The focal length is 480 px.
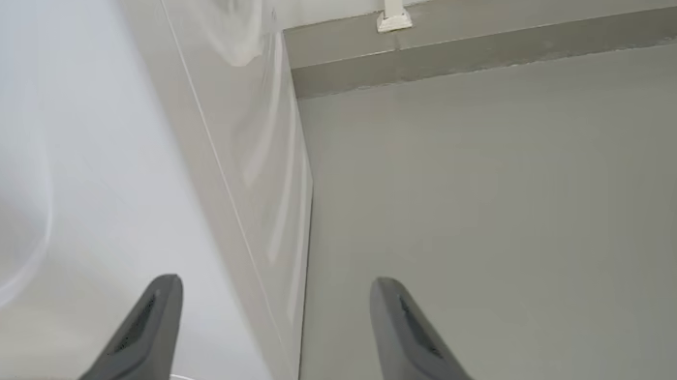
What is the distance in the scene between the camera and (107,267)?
0.305m

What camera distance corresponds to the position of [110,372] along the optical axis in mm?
67

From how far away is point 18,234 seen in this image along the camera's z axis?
0.988 ft

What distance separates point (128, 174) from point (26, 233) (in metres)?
0.109

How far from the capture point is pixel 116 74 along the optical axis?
0.721ft

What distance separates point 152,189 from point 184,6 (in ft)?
0.350

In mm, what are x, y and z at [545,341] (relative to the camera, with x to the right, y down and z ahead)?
(206, 153, 507)

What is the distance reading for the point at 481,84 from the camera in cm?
92.0

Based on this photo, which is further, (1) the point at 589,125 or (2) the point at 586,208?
(1) the point at 589,125

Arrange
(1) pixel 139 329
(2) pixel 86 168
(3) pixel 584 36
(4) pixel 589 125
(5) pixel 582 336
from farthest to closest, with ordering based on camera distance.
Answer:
(3) pixel 584 36 → (4) pixel 589 125 → (5) pixel 582 336 → (2) pixel 86 168 → (1) pixel 139 329

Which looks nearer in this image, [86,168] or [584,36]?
[86,168]

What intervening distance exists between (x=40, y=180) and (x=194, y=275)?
0.376ft

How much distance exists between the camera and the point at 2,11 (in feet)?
0.652

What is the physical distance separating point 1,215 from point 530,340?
49.6cm

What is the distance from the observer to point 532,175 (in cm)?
70.6

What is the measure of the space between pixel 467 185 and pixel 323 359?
1.097 feet

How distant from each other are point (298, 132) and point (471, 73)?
0.437m

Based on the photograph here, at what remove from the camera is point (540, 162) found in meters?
0.723

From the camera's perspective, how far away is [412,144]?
2.663 ft

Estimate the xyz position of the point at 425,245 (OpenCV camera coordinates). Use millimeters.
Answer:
(110, 71, 635)

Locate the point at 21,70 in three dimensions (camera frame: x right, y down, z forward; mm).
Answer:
(-162, -63, 223)

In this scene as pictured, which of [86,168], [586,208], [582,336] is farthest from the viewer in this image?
[586,208]

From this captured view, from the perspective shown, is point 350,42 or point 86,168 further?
point 350,42
